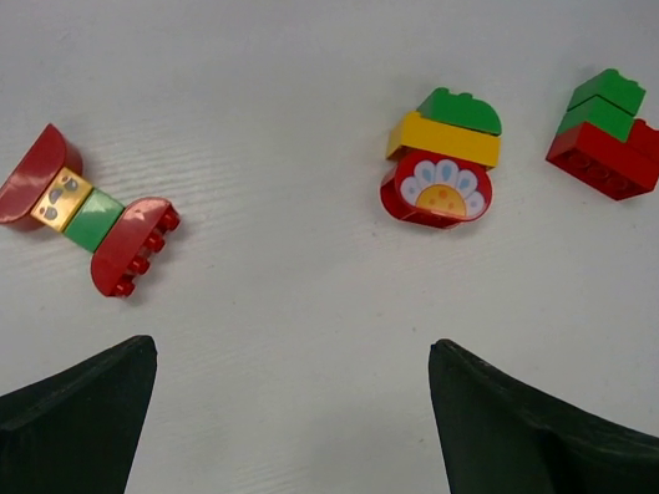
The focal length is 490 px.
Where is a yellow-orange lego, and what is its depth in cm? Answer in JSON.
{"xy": [415, 132], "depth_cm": 29.1}
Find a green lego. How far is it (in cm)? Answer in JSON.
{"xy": [454, 110], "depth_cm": 29.6}
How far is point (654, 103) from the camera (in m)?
0.35
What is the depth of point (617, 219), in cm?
34.5
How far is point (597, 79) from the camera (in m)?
0.32
